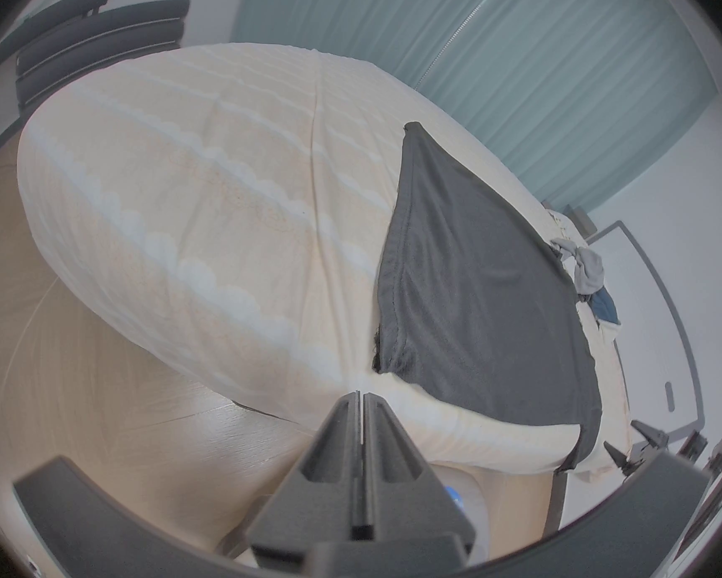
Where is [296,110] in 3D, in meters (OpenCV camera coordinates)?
(-0.074, -0.205, 0.199)

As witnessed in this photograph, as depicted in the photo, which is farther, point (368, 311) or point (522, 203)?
point (522, 203)

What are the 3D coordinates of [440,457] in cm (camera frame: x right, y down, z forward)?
(7.3, 15.3, 16.0)

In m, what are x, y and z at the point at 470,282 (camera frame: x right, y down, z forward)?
(0.101, -0.006, 0.187)

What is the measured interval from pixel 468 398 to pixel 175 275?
0.636 feet

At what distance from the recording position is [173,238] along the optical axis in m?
0.091

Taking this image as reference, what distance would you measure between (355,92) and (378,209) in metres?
0.351

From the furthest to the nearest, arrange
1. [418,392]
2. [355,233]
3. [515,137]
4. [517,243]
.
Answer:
1. [515,137]
2. [517,243]
3. [355,233]
4. [418,392]

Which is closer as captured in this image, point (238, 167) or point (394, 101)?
point (238, 167)

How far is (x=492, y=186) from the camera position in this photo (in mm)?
449

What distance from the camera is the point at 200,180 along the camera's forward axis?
0.111 m

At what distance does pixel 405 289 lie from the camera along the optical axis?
0.483 feet

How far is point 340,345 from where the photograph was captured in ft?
0.382

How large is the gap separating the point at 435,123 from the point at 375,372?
2.361ft

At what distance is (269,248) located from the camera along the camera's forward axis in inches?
4.61

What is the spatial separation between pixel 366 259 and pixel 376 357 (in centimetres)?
6.6

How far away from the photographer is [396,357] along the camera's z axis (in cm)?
12.1

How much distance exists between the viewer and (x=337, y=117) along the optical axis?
0.234 m

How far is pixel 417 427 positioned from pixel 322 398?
69mm

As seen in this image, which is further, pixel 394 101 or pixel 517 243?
pixel 394 101

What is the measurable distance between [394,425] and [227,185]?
16.0 centimetres

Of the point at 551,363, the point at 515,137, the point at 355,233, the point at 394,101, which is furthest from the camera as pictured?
the point at 515,137

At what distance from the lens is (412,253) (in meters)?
0.168
